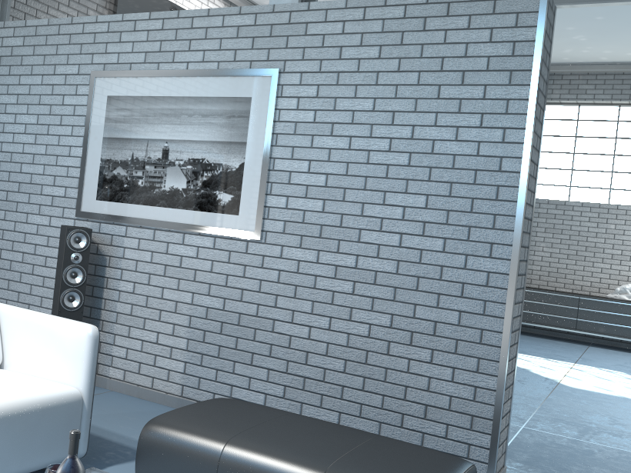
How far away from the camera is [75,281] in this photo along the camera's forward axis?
4276mm

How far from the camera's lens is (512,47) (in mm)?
3407

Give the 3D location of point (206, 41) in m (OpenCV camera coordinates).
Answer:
(-0.68, -1.22, 4.23)

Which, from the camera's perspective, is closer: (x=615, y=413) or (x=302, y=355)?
(x=302, y=355)

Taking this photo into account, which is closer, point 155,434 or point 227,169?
point 155,434

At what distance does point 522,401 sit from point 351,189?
284cm

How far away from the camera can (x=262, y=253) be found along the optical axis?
13.1ft

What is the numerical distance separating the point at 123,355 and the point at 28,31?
8.21ft

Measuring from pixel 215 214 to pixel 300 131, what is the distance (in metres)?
0.74

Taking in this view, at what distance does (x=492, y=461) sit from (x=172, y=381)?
77.5 inches

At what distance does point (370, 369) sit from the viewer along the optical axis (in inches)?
145

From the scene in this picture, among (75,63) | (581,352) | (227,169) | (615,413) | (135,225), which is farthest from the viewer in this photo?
(581,352)

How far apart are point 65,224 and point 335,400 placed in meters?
2.29

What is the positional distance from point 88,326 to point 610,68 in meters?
8.96

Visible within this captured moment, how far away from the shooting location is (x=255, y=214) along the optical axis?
4009mm

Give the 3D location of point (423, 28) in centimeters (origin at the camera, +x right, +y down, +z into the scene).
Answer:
(57, -110, 361)

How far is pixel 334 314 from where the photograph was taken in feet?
12.4

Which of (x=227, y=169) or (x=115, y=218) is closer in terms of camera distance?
(x=227, y=169)

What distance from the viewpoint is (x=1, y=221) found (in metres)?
5.00

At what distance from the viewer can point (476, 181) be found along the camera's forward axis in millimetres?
3459

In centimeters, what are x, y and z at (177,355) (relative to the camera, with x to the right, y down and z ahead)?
(-86, 74, 424)

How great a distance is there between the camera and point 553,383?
650 cm

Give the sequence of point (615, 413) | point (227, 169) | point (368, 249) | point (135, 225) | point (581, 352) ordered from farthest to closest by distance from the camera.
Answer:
point (581, 352) → point (615, 413) → point (135, 225) → point (227, 169) → point (368, 249)
